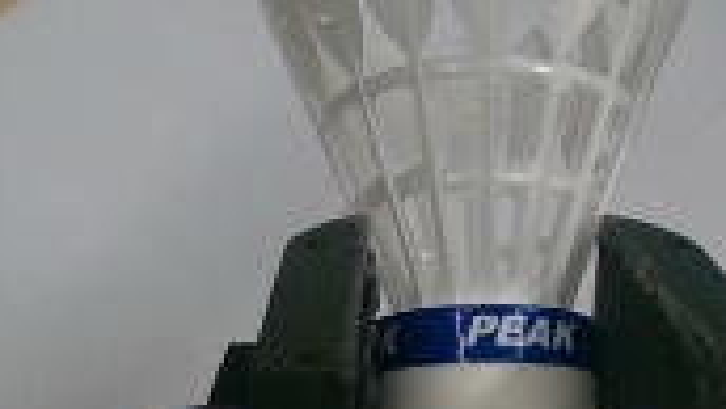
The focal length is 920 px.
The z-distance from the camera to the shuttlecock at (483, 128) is 9.0 centimeters.
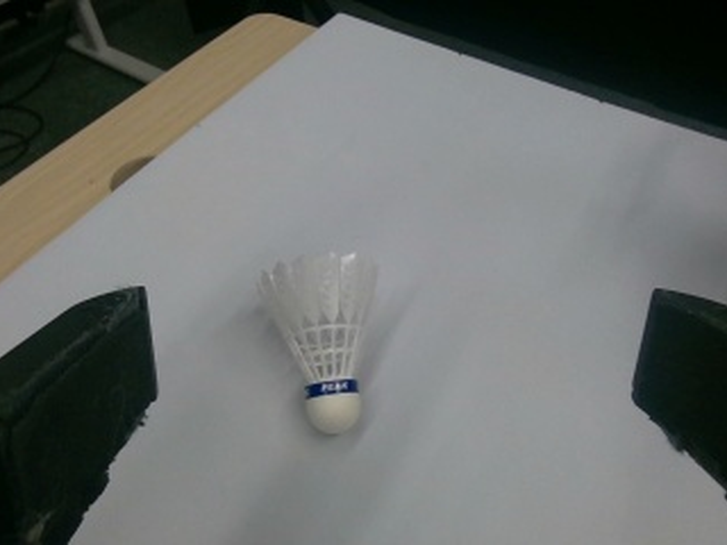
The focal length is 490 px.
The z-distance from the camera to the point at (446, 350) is 27.3 centimeters.
